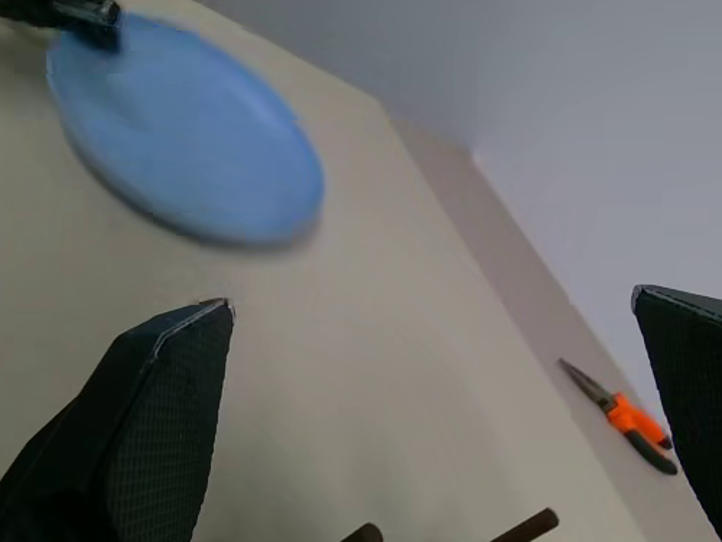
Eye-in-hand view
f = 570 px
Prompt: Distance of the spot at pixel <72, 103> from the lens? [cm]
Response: 33.1 centimetres.

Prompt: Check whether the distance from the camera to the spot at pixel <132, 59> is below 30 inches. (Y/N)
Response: Y.

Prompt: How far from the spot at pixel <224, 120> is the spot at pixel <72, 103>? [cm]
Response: 13.5 centimetres.

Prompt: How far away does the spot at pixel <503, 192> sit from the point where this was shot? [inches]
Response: 31.8 inches.

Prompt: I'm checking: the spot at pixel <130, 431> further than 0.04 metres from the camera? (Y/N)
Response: Y.

